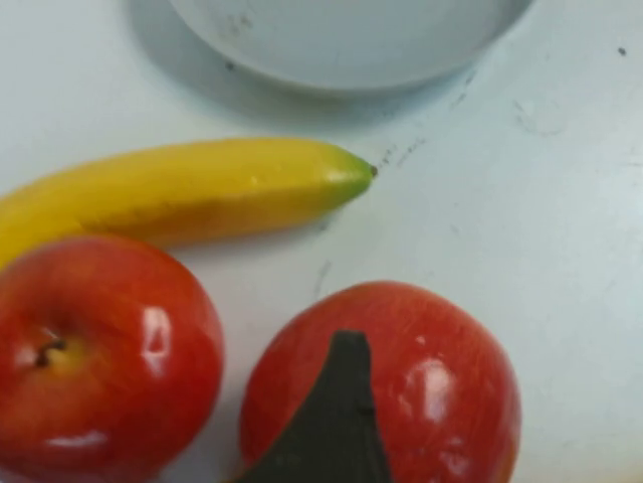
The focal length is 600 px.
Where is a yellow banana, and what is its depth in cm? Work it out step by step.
Position in the image: (192, 192)
Edges: (178, 145), (192, 243)
Size in pixels = sqrt((192 - 178)^2 + (243 - 145)^2) = 99 px
True size: about 3.7 cm
Distance = focal length * true size / size in pixels = 600 * 3.7 / 99 = 22.4 cm
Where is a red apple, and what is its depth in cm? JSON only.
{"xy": [402, 387], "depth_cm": 14.6}
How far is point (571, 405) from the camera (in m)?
0.225
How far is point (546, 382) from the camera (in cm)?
22.8
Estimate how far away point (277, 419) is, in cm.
15.4
